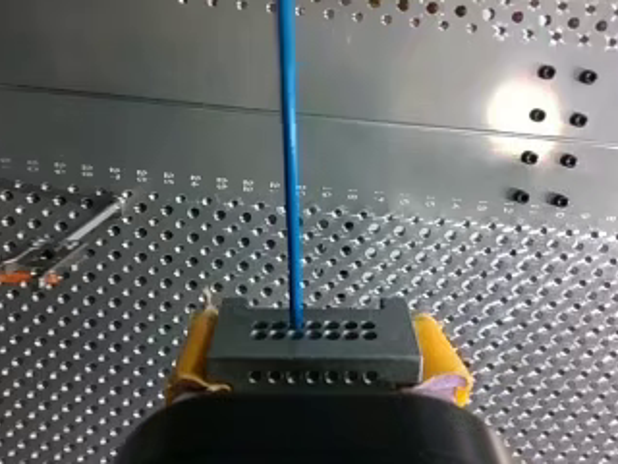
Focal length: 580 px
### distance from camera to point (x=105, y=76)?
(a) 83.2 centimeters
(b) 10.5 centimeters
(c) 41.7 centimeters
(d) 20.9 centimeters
c

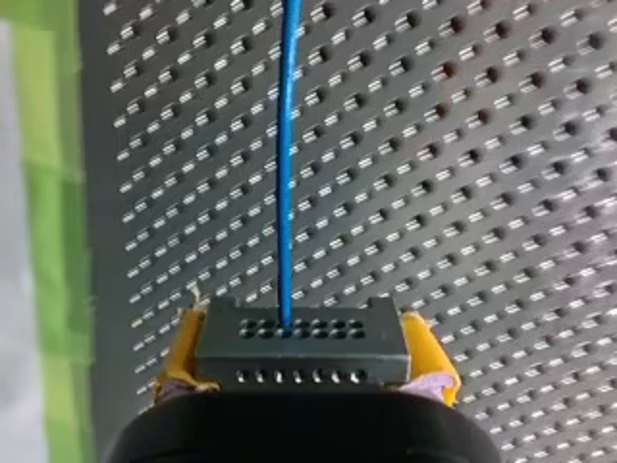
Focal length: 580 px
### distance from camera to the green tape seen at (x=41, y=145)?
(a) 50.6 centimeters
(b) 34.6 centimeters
b

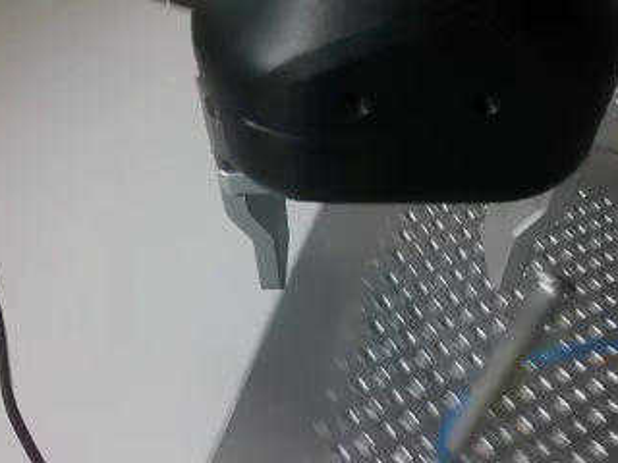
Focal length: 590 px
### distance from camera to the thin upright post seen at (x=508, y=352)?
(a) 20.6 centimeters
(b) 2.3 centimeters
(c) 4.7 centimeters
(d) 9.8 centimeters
a

